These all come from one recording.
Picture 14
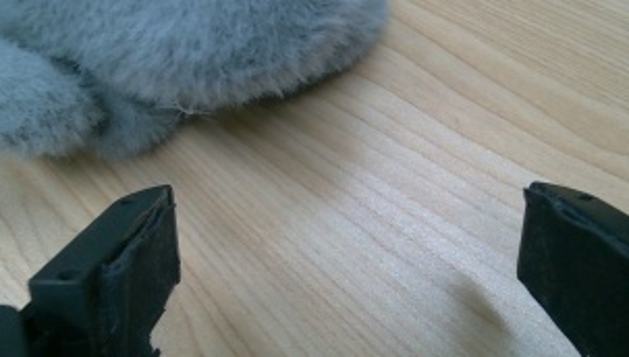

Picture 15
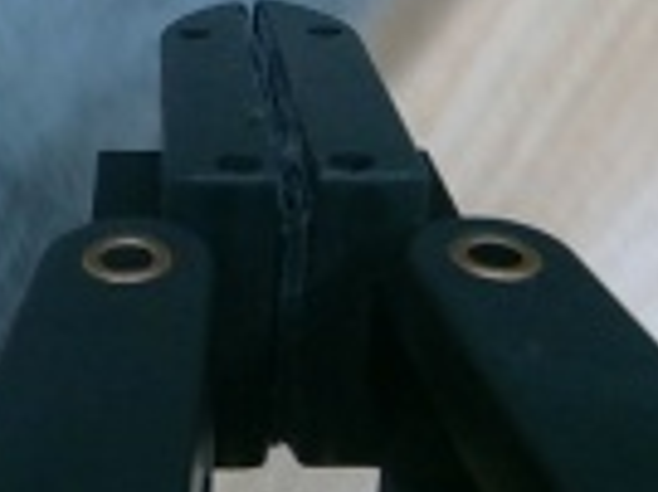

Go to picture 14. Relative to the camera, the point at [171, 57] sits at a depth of 11.3 cm.
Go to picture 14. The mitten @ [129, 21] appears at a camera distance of 11.2 cm.
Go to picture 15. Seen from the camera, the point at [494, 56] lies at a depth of 17.5 cm.
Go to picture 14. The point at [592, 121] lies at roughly 14.1 cm from the camera.
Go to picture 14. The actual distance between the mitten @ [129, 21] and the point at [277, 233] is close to 6.6 cm.
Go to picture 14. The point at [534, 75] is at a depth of 15.1 cm.
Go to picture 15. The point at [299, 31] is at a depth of 11.1 cm.
